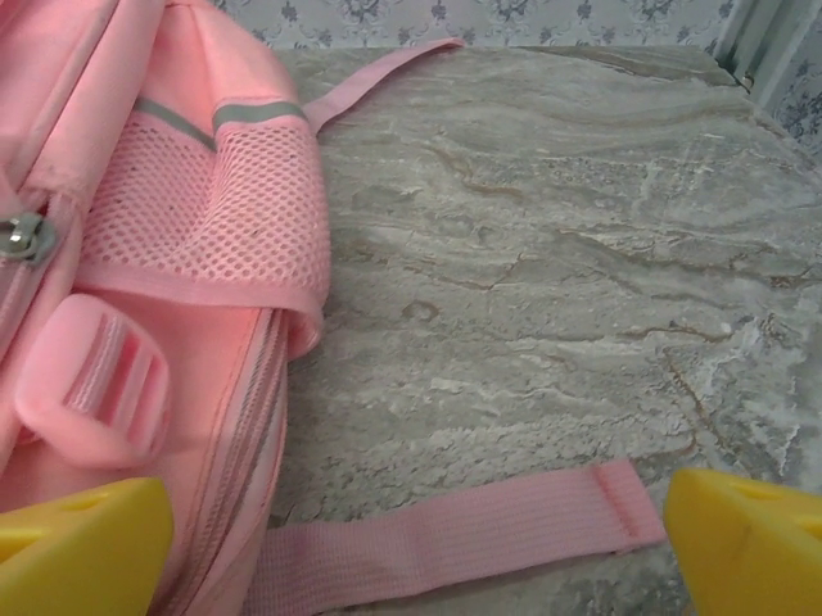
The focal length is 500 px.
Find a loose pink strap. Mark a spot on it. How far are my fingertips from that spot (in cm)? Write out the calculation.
Where the fingertips would meet: pixel (418, 498), depth ≈ 9.3 cm
Loose pink strap: pixel (451, 534), depth ≈ 14.9 cm
Forward = object depth - fingertip depth = 14.9 - 9.3 = 5.6 cm
Right of the fingertips ≈ 1.0 cm
Down from the fingertips ≈ 3.2 cm
Total distance = sqrt(forward^2 + right^2 + down^2) = sqrt(5.6^2 + 1.0^2 + 3.2^2) = 6.5 cm
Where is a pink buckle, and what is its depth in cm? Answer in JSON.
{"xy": [98, 384], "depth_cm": 10.6}
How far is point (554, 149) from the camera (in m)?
0.289
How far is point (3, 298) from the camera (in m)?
0.103
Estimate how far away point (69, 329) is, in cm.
10.8
